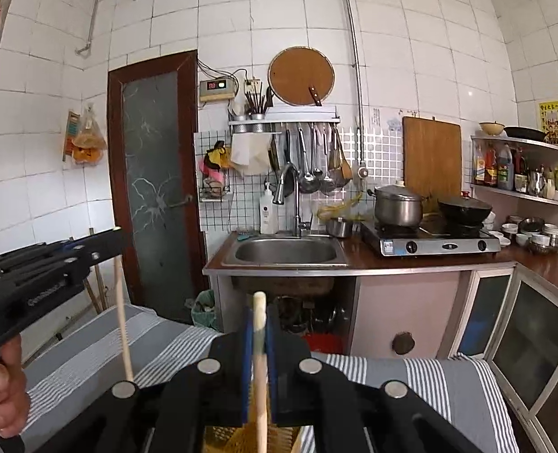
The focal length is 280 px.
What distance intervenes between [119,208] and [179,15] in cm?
137.1

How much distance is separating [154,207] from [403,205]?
1.433 metres

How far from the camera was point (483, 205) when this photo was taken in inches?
43.65

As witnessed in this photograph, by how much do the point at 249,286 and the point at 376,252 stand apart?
594 mm

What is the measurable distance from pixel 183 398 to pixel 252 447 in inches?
12.06

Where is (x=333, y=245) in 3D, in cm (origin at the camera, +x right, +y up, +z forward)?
(26.2, -9.1, 131.1)

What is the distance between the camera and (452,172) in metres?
1.462

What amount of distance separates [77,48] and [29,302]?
7.151 feet

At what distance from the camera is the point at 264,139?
1.382 meters

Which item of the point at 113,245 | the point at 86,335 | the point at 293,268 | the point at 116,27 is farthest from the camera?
the point at 116,27

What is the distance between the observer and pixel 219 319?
1.159 metres

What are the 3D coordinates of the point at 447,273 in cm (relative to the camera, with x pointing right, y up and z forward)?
(78.1, -20.5, 108.9)

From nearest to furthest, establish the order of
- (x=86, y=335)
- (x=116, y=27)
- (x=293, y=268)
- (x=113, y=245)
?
(x=113, y=245), (x=86, y=335), (x=293, y=268), (x=116, y=27)

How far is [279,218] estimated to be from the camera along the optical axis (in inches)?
60.81

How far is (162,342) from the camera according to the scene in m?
0.581

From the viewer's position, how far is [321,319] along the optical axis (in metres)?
1.486

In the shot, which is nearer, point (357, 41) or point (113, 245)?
point (113, 245)

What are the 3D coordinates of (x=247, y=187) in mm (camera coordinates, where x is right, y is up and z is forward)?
(-180, 224, 1563)

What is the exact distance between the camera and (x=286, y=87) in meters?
1.408

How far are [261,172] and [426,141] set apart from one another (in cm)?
100.1

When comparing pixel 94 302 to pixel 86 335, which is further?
pixel 94 302

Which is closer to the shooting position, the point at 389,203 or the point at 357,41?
the point at 389,203

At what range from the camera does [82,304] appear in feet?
4.899
